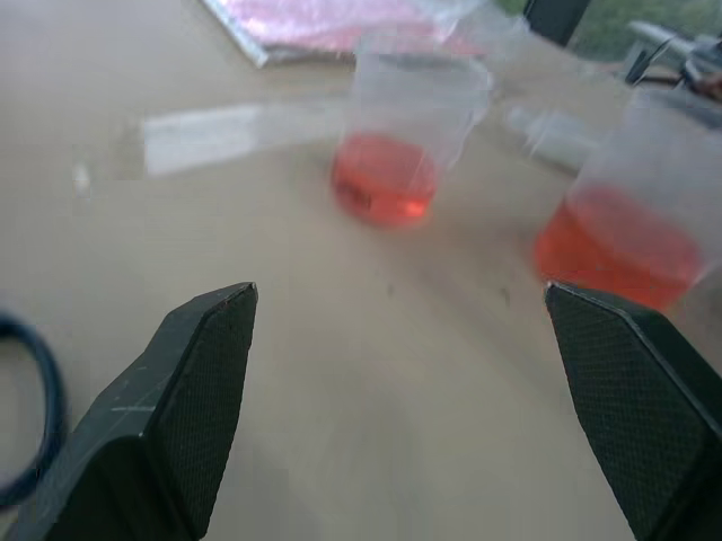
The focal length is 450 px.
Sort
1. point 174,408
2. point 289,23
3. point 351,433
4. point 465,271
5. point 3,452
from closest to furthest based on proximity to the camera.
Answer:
point 174,408
point 3,452
point 351,433
point 465,271
point 289,23

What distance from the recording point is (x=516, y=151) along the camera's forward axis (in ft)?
1.13

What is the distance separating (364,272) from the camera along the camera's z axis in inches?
8.35

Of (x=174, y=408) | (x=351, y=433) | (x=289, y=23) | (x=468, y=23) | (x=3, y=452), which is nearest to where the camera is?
(x=174, y=408)

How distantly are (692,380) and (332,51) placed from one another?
397 mm

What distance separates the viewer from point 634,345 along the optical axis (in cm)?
7.1

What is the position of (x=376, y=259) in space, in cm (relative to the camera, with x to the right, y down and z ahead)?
(0.7, -0.5, 22.1)

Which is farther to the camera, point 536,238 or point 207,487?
point 536,238

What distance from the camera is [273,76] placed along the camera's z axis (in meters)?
0.34

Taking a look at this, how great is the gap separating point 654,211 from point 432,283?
10.7 centimetres

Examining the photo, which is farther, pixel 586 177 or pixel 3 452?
pixel 586 177

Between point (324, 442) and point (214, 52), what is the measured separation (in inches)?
12.55

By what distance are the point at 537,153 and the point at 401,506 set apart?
0.30 metres

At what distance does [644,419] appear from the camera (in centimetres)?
6.8

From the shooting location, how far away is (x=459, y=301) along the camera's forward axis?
214 mm

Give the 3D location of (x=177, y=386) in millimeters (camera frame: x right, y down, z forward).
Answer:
(-26, 16, 62)

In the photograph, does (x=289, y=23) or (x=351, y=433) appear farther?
(x=289, y=23)

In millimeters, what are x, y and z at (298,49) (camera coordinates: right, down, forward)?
(-55, -190, 379)

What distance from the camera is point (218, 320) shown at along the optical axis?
77 mm

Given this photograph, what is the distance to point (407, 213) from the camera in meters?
0.25

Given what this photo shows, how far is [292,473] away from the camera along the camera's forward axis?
130 mm

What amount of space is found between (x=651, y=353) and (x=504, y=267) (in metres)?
0.18

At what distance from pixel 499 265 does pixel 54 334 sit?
0.669ft
